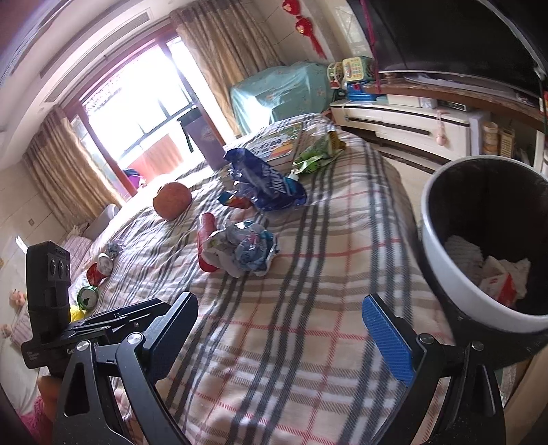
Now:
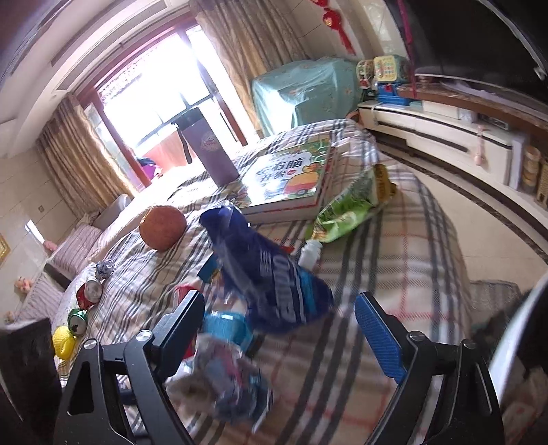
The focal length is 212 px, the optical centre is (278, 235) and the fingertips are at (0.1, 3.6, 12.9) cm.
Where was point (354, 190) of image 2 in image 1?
[316, 148]
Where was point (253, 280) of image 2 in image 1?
[260, 177]
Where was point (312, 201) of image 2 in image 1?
[289, 159]
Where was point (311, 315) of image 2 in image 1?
[293, 193]
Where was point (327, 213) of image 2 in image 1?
[299, 159]
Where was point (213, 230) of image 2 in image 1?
[232, 159]
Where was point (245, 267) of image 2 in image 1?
[255, 172]
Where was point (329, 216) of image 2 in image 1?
[301, 160]
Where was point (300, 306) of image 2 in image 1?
[287, 189]
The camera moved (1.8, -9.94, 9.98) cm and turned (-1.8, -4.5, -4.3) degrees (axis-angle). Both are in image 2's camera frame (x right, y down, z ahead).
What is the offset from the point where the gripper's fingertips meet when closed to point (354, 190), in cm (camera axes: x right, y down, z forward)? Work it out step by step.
Match in image 1: (316, 148)
Lens distortion: too large to triangulate
Depth by eye ≈ 20.4 cm
Right of the camera ≈ 7.9 cm
Down from the camera ≈ -4.6 cm
From the fingertips = (right, down, depth) - fingertips = (7.9, -4.6, 20.4) - (0.1, 3.6, 12.9) = (7.8, -8.2, 7.5) cm
Between the fingers? no
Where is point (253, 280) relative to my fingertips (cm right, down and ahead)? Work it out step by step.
Match in image 1: (260, 177)
Lens distortion: small
Without the rotation = (260, 177) rotated by (1.8, 4.5, 4.3) degrees = (281, 169)
Parallax in y = 169 - 280 = -111 px
Pixels from centre = 169 - 235 = -66 px
Depth = (focal length * move down - pixels from centre * move ahead) / parallax = (212 * (-9.94) - (-66) * 9.98) / (-111) = (-2107.28 - (-658.68)) / (-111) = -1448.6 / (-111) = 13.1 cm
Right of the camera = (x - centre x) * depth / focal length = (253 - 278) * 13.1 / 212 = -1.5 cm
Down from the camera = (y - centre y) * depth / focal length = (280 - 235) * 13.1 / 212 = 2.8 cm
From the fingertips = (right, down, depth) - fingertips = (-1.5, 2.8, 13.1) - (0.1, 3.6, 12.9) = (-1.6, -0.8, 0.2) cm
Between the fingers? yes
